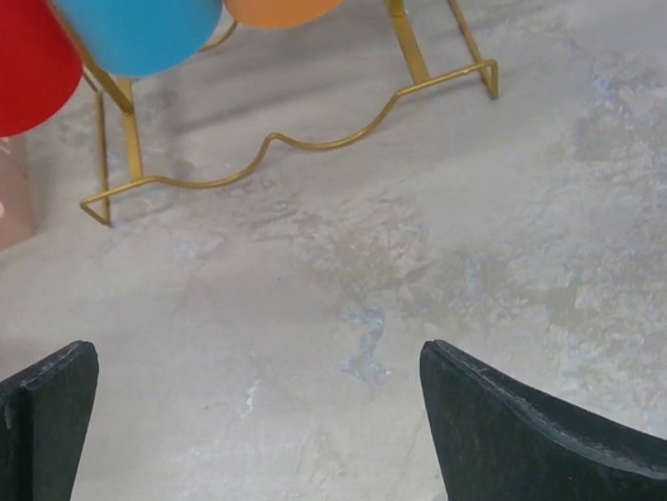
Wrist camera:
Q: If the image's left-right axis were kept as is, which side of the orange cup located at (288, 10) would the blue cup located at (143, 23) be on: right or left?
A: left
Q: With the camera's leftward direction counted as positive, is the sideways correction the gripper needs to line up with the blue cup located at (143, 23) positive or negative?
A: positive
